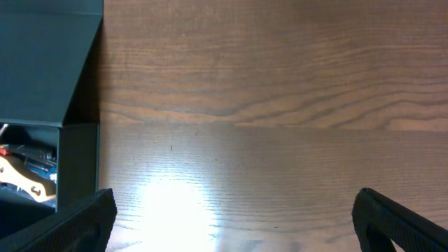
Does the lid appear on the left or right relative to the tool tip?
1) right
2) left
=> 2) left
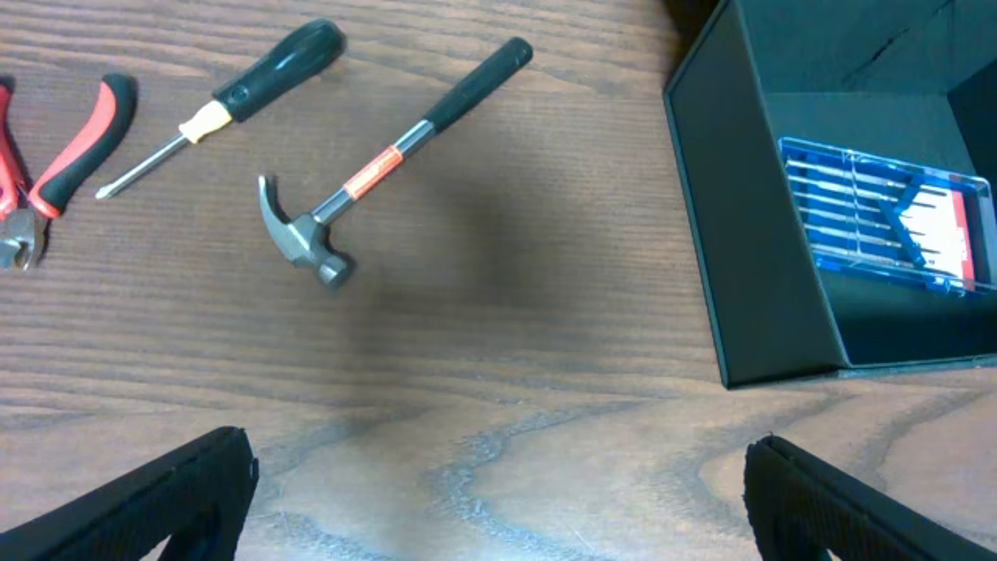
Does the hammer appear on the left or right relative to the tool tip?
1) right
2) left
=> 2) left
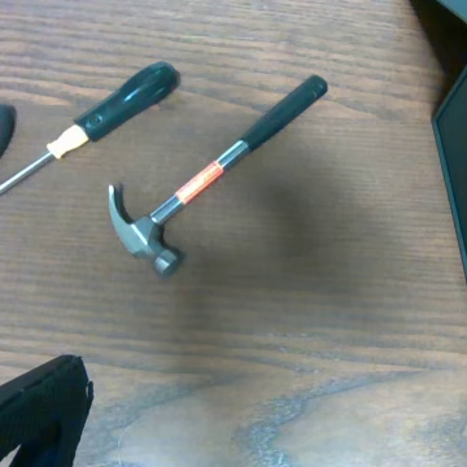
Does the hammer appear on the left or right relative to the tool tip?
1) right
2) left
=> 2) left
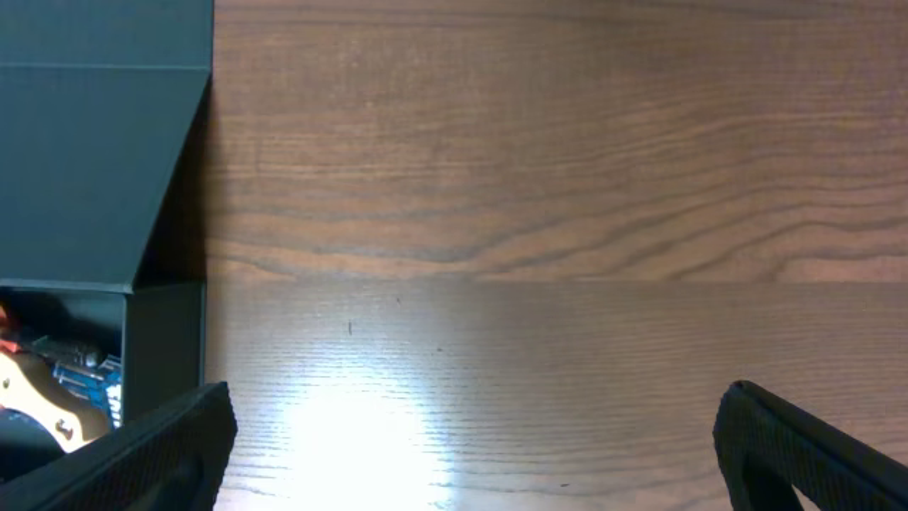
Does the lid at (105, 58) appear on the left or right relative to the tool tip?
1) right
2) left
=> 2) left
